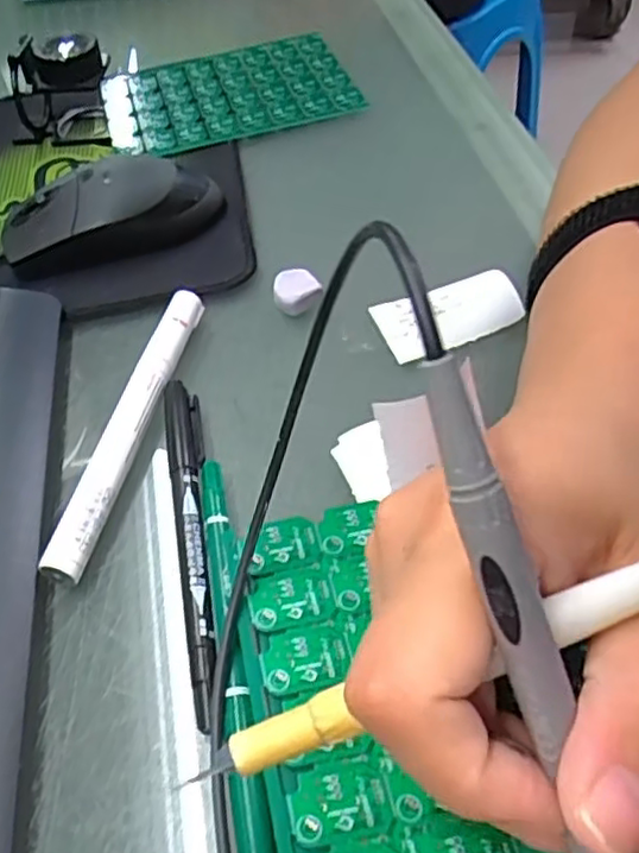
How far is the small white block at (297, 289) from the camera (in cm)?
33.6
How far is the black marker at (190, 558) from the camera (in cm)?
26.2
